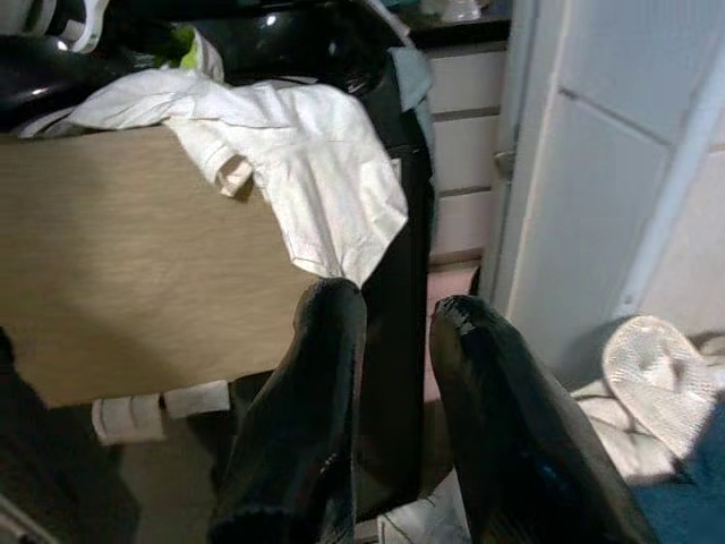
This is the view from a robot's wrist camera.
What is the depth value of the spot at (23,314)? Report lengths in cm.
44.0 cm
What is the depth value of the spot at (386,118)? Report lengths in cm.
40.3 cm
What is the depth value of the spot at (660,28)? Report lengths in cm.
22.5 cm
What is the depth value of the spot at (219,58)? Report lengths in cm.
47.7 cm
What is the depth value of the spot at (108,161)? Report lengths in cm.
37.9 cm
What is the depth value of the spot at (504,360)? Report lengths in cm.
7.1 cm
